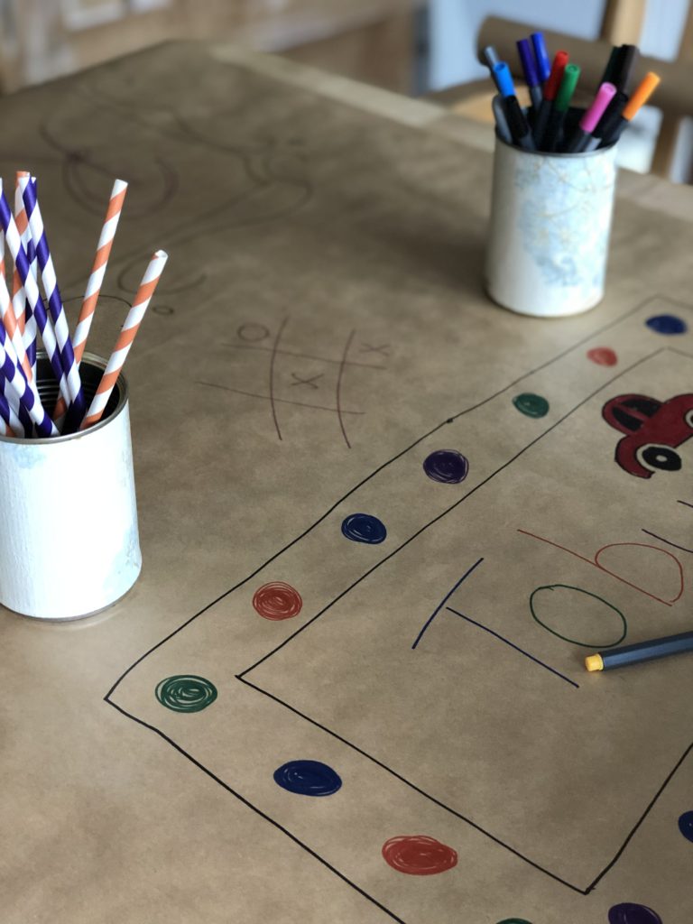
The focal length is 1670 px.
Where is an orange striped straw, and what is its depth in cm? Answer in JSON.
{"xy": [95, 277], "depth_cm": 87.6}
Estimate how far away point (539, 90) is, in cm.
109.5
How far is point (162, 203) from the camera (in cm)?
126.7
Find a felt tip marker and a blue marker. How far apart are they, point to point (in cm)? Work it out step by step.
Felt tip marker: at (549, 97), depth ≈ 107.4 cm
Blue marker: at (530, 72), depth ≈ 108.7 cm
Gap across the image ≈ 2.2 cm
Depth gap = 108.7 - 107.4 = 1.3 cm
Distance = √(gap across the image² + depth gap²) = √(2.2² + 1.3²) = 2.6 cm
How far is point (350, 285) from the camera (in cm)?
117.2
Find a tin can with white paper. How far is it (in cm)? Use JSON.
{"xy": [549, 230], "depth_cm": 109.1}
